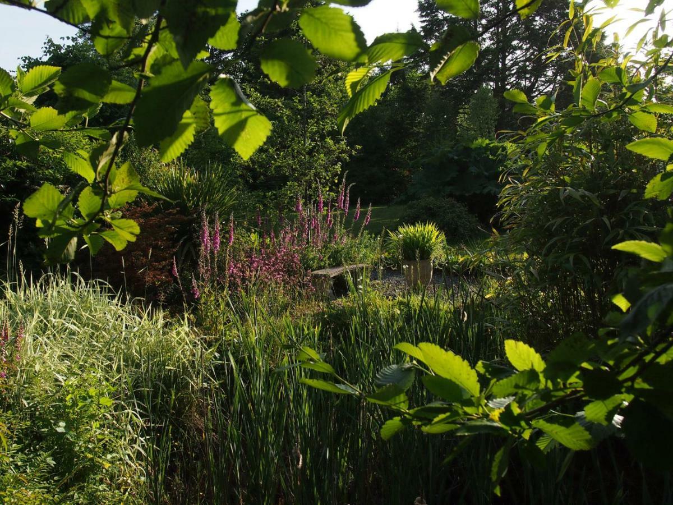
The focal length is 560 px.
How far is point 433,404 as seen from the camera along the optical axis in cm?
60

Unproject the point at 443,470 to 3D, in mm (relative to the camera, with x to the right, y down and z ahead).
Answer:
(381, 773, 1970)

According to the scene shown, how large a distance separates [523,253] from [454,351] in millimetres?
1156

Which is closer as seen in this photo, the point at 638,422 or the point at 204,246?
the point at 638,422

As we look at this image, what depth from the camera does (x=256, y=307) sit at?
4465 mm

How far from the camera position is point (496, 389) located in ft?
1.92

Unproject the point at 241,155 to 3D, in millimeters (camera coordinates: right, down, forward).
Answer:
(-99, -102, 579)

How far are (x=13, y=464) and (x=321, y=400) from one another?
1.36 metres

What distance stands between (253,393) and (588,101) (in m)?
1.78

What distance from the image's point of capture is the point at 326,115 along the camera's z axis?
42.5 ft

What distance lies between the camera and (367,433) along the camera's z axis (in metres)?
2.09

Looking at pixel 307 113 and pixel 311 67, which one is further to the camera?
pixel 307 113

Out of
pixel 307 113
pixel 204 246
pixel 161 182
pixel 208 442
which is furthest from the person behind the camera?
pixel 307 113

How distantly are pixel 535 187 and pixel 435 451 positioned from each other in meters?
1.90

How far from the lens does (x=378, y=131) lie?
2538 cm

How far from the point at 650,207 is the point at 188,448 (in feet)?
9.02

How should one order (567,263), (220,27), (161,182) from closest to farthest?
1. (220,27)
2. (567,263)
3. (161,182)

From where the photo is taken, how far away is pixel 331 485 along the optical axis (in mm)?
1965

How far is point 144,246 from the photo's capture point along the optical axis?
6.57 metres

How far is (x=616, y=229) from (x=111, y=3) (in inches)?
112

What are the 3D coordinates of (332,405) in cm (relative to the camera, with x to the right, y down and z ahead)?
(-2, 64, 233)

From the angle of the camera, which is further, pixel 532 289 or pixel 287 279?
pixel 287 279

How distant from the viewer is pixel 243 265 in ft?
19.0
